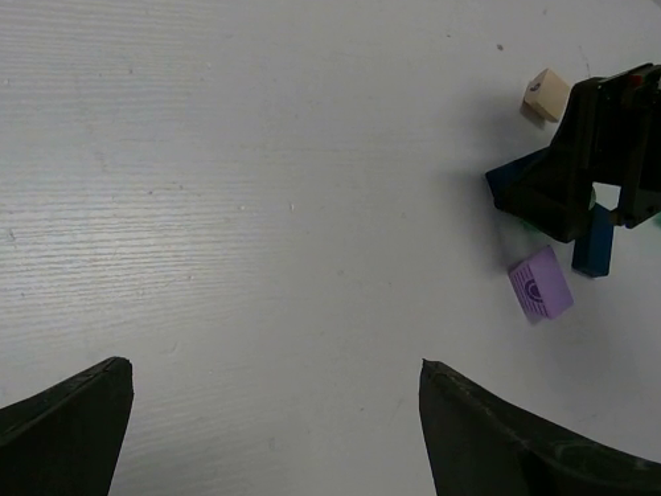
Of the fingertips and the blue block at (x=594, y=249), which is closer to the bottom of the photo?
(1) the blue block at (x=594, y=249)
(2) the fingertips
(2) the fingertips
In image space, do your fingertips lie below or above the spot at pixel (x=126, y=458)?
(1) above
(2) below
(1) above
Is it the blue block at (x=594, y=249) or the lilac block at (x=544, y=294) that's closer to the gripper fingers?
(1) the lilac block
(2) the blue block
(1) the lilac block
